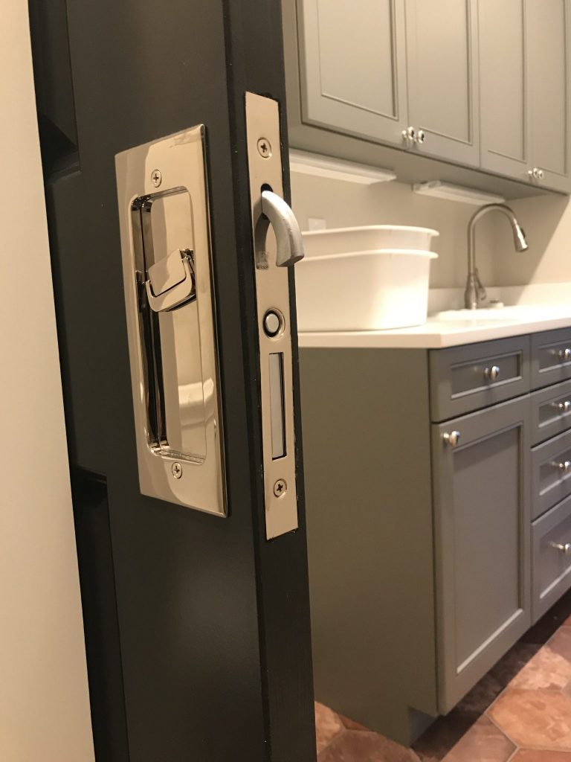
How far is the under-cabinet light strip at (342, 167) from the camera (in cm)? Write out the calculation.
Edge pixels: (289, 159), (394, 180)
True span ≈ 31.3 cm
Apparent span = √((394 − 289)² + (180 − 159)²) = 107 px
Focal length ≈ 640 px
Distance = focal length × true span / apparent span = 640 × 31.3 / 107 = 187.2 cm
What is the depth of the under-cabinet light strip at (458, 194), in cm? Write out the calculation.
Edge pixels: (414, 185), (503, 203)
True span ≈ 35.6 cm
Apparent span = √((503 − 414)² + (203 − 185)²) = 91 px
Distance = focal length × true span / apparent span = 640 × 35.6 / 91 = 250.4 cm
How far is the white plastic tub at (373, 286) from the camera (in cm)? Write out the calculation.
Edge pixels: (295, 292), (428, 289)
True span ≈ 30.8 cm
Apparent span = √((428 − 295)² + (292 − 289)²) = 133 px
Distance = focal length × true span / apparent span = 640 × 30.8 / 133 = 148.2 cm
